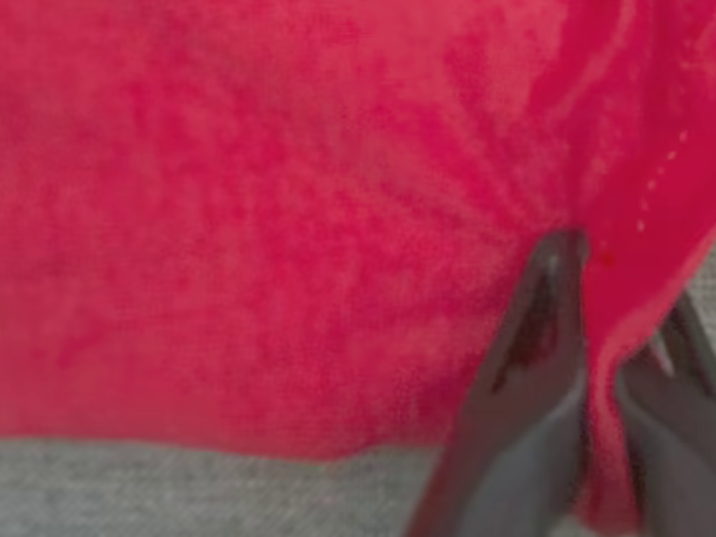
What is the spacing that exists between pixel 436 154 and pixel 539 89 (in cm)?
1.3

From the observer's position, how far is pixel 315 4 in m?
0.10

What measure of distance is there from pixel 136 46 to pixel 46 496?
0.166ft

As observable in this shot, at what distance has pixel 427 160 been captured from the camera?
95 mm

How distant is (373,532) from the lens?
4.08 inches

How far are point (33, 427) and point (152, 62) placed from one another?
0.04m

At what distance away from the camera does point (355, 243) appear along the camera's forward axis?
0.322 feet

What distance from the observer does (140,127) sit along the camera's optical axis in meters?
0.10

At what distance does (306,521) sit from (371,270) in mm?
29

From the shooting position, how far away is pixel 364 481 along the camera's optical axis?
10.3 centimetres

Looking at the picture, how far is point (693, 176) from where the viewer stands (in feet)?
0.29

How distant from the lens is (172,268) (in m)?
0.10

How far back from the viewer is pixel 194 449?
106 millimetres

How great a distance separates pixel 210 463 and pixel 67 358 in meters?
0.02

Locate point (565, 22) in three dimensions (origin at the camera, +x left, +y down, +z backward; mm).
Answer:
(-22, -26, -91)

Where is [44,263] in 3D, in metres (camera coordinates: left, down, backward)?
(0.033, -0.001, -0.105)

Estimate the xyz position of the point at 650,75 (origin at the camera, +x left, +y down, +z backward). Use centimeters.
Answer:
(-3.1, -2.0, -8.9)

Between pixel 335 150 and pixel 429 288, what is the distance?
18 millimetres
